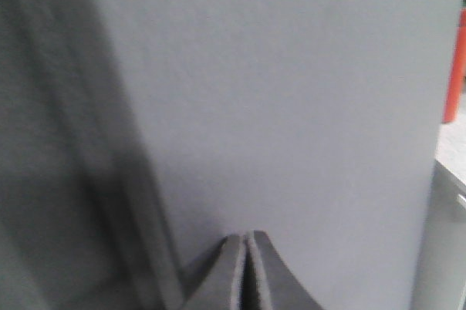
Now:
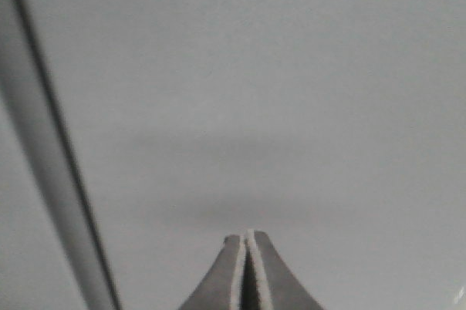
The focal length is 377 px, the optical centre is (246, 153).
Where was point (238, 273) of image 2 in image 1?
on the gripper
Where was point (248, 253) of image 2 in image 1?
on the gripper
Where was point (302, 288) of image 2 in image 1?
on the gripper
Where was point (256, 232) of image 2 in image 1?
on the gripper
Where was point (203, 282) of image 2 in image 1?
on the gripper
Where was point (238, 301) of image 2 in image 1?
on the gripper
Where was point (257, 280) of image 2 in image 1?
on the gripper
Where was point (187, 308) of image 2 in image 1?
on the gripper
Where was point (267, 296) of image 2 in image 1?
on the gripper
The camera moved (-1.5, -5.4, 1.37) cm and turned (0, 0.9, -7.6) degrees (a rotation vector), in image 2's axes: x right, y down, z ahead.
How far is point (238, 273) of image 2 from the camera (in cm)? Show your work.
In image 1: it moves with the camera, so can't triangulate
Depth ≈ 8.9 cm
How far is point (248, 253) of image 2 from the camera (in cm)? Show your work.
In image 1: it moves with the camera, so can't triangulate
Depth ≈ 9.8 cm
